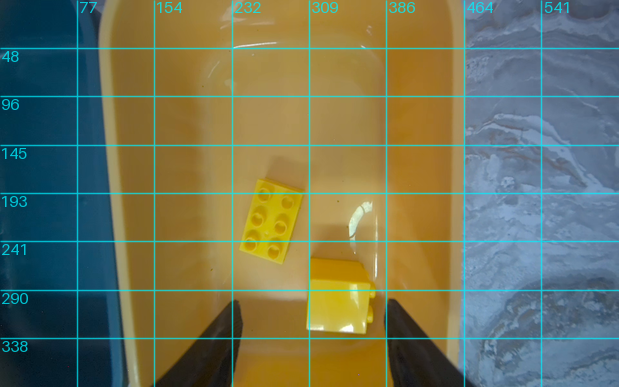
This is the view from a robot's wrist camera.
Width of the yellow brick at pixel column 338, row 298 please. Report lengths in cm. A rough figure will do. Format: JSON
{"result_cm": 4}
